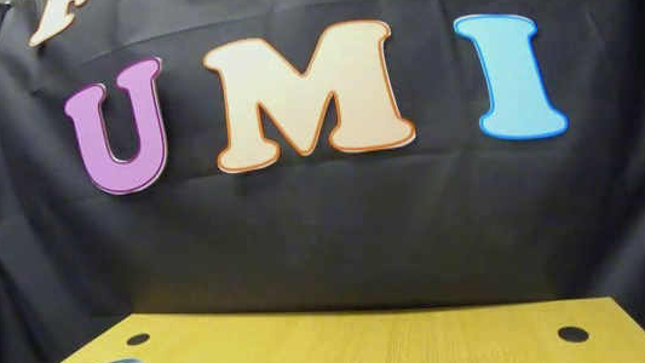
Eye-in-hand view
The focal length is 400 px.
Operator: I'm wondering how far point <208, 96> is from point <206, 183>. [centimetres] No need to be exact. Don't use digits.
Robot: Twenty-one centimetres
Operator: Point <334, 180> is how far from the camera, in centimetres? No need to be exact. Don't use digits.
Robot: Seventy-four centimetres
Operator: How far is point <387, 208> from where the picture was taken, in centimetres? No need to be exact. Don't use digits.
Robot: Seventy-two centimetres
Operator: What distance separates point <165, 230> from the camera, in centimetres? No need to be exact. Don't use digits.
Robot: Eighty-three centimetres
Operator: How far from point <387, 208> is point <558, 307>, in centimetres? No need to be exact. Don't use digits.
Robot: Forty centimetres
Operator: Range to point <208, 96>, in centimetres? No need to be exact. Don't use digits.
Robot: Seventy-eight centimetres
